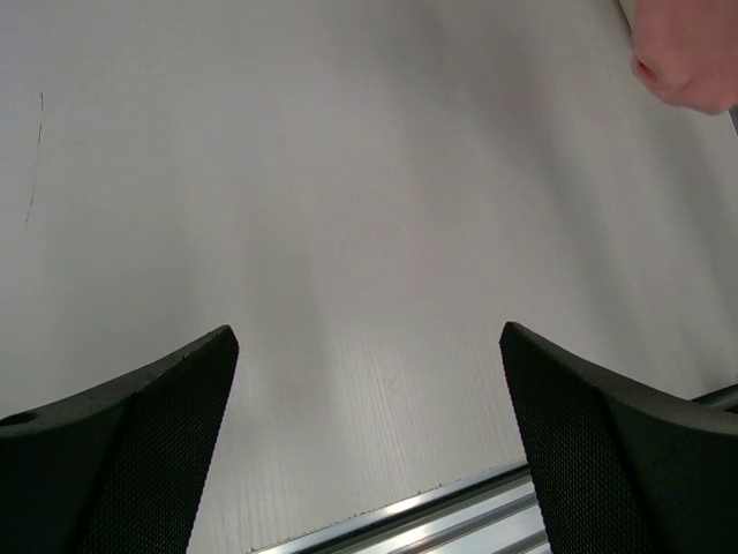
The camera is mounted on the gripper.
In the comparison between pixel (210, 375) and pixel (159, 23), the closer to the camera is pixel (210, 375).
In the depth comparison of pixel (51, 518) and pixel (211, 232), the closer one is pixel (51, 518).
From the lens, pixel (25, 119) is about 29.5 centimetres away.
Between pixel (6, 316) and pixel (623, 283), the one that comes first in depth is pixel (6, 316).
